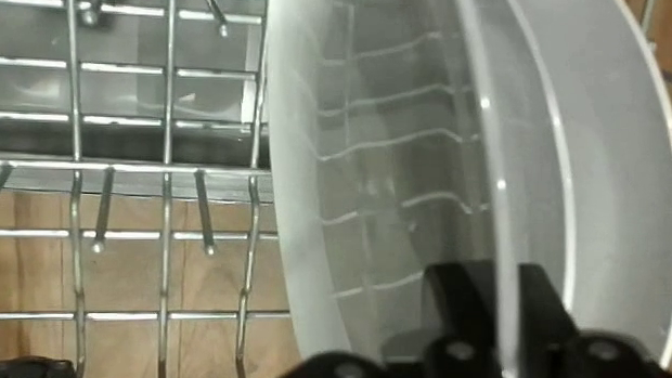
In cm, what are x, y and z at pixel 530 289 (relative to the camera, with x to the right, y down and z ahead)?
(3.8, 2.0, 15.4)

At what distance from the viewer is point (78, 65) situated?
0.35 meters

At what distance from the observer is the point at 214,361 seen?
1148mm

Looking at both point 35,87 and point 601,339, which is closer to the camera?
point 601,339

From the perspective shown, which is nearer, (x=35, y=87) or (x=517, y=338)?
(x=517, y=338)

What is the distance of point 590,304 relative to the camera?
241 mm

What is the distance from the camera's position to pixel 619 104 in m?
0.23

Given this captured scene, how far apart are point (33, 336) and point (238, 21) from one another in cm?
81.8

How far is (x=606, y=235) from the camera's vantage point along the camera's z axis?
235 mm

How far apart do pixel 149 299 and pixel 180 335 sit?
10.3cm

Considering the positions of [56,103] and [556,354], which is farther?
[56,103]

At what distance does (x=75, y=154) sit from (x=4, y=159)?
0.03 m

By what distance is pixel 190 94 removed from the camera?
38.9cm

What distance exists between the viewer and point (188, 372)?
1.15 meters

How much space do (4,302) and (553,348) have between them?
3.276 feet

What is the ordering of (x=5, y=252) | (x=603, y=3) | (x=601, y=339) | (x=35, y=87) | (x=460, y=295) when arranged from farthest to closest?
1. (x=5, y=252)
2. (x=35, y=87)
3. (x=603, y=3)
4. (x=460, y=295)
5. (x=601, y=339)

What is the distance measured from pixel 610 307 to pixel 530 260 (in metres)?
0.03

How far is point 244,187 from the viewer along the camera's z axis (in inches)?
16.11

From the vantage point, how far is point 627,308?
0.23m

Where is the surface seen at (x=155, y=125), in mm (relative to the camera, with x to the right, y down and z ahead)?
(-87, -31, 390)

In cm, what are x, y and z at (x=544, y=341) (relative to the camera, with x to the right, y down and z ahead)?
(3.7, 2.7, 13.8)

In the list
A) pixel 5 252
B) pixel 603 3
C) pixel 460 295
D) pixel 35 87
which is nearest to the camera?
pixel 460 295
